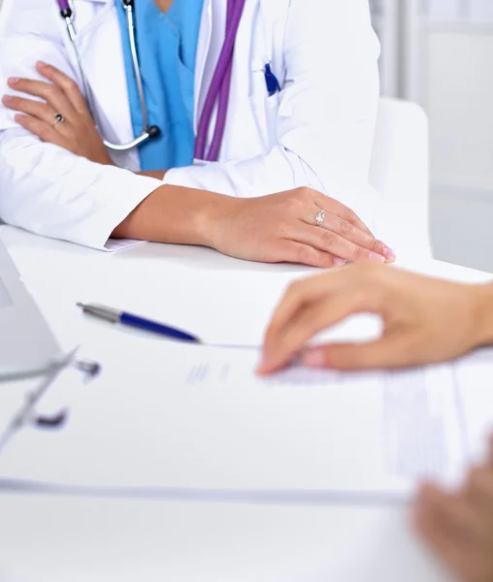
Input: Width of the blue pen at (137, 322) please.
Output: 0.01 m
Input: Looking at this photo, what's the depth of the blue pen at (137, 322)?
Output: 1.21 m
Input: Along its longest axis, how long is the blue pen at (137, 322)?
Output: 0.12 m
